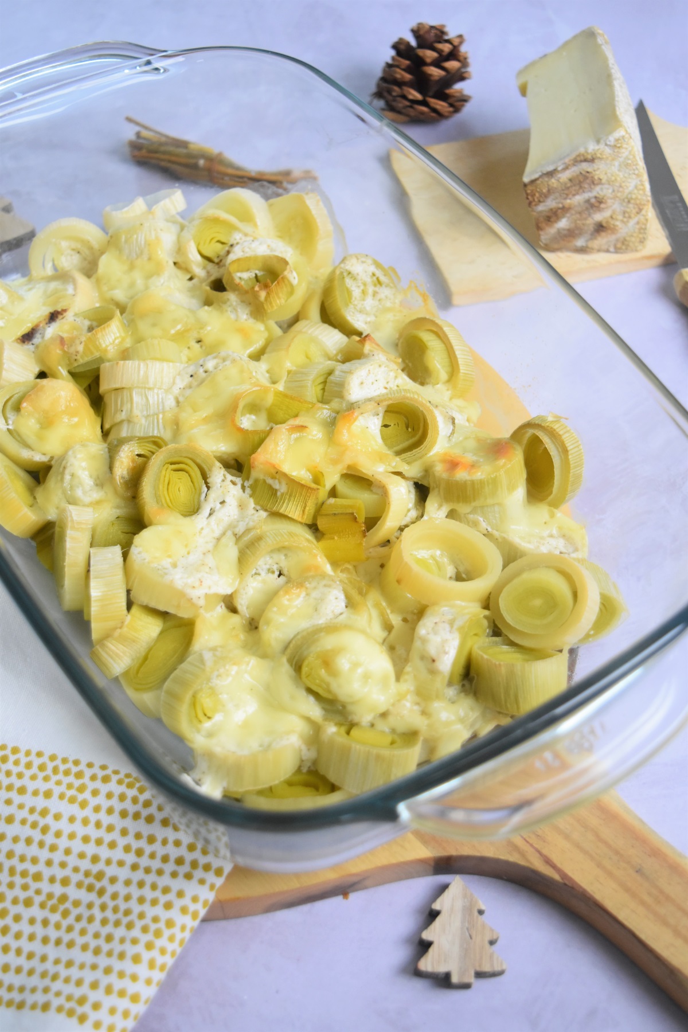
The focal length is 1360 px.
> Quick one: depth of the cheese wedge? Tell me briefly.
57.6 centimetres, roughly.
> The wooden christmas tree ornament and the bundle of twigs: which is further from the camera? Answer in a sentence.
The bundle of twigs is the more distant one.
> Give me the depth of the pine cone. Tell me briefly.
Approximately 66.3 centimetres.
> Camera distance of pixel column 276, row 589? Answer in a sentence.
That's 44.0 centimetres.
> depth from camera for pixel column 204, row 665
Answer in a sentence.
I'd estimate 42.0 centimetres.
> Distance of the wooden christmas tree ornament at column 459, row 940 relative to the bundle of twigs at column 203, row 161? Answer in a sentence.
That's roughly 32.7 centimetres.
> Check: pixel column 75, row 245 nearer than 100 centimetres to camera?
yes
